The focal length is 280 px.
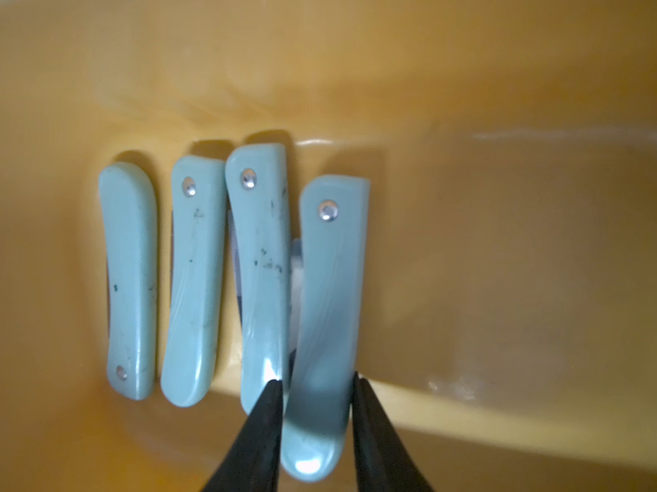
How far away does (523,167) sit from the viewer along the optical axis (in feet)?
0.272

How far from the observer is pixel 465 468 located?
4.09 inches

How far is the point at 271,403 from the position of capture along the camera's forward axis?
0.080m

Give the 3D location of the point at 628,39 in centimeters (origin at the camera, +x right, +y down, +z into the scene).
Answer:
(7.4, -4.8, 7.2)

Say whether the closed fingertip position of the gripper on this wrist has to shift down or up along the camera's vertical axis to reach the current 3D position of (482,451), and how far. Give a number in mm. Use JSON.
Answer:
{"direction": "down", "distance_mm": 18}

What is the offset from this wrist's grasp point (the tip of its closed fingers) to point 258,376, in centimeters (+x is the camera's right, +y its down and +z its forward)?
(-2.0, -0.6, 0.1)

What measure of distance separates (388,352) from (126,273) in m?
0.107

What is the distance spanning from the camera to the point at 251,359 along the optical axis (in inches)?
3.84

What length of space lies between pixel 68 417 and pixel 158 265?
0.227 ft

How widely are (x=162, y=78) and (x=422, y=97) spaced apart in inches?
3.39

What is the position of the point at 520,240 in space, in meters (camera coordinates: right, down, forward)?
(0.057, -0.002, 0.087)

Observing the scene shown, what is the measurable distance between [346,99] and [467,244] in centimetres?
5.7

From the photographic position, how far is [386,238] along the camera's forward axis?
9.4 cm

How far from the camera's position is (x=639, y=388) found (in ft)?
0.291

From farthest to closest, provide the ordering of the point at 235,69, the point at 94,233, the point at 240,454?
the point at 94,233, the point at 235,69, the point at 240,454

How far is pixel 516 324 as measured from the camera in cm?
9.2

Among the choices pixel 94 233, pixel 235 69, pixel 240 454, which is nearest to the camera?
pixel 240 454

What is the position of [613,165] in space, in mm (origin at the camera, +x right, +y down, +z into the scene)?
(76, -20, 79)

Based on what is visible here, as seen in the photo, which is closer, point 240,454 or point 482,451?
point 240,454

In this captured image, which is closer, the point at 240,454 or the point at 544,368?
the point at 240,454

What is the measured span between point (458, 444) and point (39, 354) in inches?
6.28

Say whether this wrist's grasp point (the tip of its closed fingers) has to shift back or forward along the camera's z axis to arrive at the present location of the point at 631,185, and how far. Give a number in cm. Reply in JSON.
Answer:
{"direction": "back", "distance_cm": 1.8}

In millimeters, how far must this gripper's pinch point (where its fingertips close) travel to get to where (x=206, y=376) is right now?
47

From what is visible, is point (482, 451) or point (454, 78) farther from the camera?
point (482, 451)

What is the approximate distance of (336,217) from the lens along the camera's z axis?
0.268ft

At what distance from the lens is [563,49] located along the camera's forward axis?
2.94 inches

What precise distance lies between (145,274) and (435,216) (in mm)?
111
